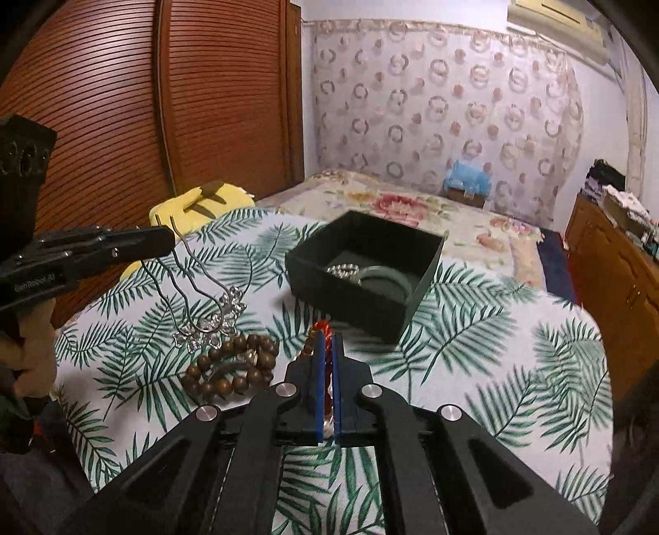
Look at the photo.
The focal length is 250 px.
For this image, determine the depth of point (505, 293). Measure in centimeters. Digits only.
26.9

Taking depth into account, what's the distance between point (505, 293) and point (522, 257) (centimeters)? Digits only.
82.8

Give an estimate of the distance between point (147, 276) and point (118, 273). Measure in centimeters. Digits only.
56.8

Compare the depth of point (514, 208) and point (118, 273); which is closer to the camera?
point (118, 273)

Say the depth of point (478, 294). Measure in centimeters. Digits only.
27.1

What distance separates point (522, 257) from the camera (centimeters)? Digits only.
84.1

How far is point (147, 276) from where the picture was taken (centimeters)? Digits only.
31.7

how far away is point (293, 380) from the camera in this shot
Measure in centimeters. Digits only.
8.8

